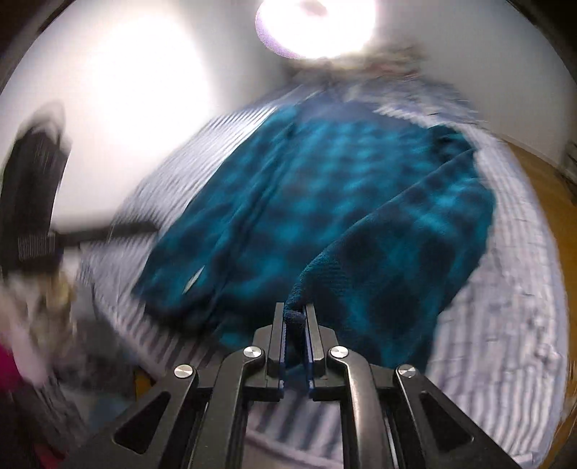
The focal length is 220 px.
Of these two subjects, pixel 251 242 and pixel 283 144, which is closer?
pixel 251 242

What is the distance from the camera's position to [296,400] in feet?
0.534

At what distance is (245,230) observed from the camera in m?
0.271

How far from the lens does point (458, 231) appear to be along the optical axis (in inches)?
7.55

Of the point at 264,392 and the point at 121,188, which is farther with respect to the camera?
the point at 121,188

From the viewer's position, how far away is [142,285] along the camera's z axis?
25.3cm

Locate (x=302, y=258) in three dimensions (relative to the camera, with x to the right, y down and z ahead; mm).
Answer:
(15, 11, 246)

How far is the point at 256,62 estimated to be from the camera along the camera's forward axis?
770mm

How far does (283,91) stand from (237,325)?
1.005 meters

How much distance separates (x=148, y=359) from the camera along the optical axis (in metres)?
0.199

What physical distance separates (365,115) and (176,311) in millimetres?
574

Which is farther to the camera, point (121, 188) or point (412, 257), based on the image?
point (121, 188)

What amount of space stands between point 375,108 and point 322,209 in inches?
17.59

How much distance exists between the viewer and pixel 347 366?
0.068 meters

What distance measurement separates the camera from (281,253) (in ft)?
0.835

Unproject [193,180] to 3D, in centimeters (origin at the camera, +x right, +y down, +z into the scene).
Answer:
(-19.3, -13.8, 40.8)

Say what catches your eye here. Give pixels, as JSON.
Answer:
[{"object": "striped bedcover", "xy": [497, 324]}]

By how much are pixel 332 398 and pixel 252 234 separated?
22.9 centimetres
